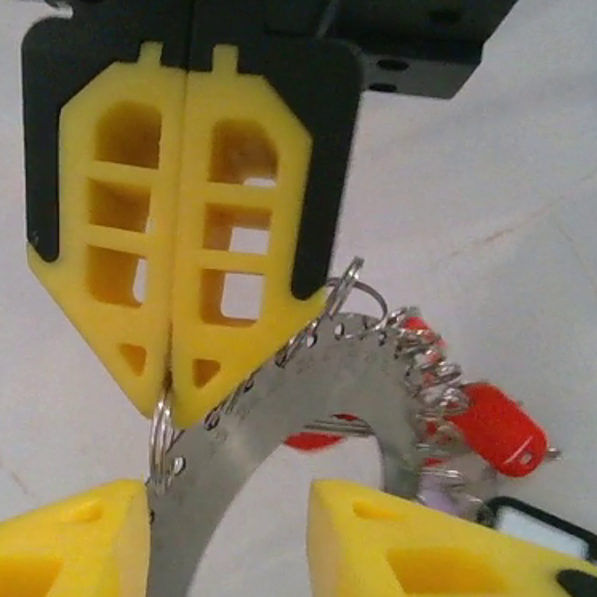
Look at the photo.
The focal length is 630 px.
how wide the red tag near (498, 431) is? My estimate is 2.3 centimeters.
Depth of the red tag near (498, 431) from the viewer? I'd say 21.4 centimeters.
